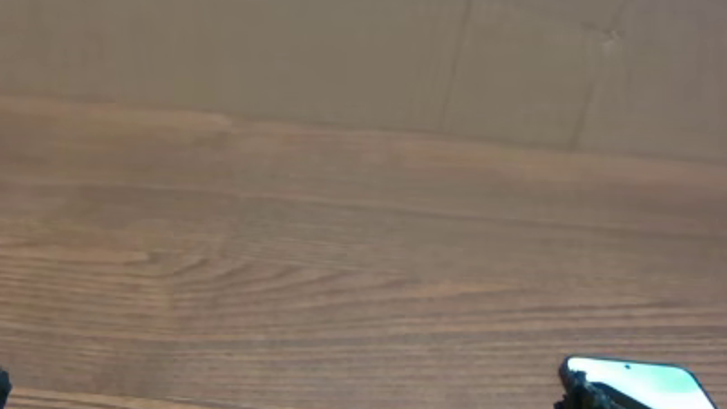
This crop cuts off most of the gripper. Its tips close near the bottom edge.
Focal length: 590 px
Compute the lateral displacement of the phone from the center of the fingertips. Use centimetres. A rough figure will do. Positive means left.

-20

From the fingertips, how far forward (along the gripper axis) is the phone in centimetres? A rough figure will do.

17

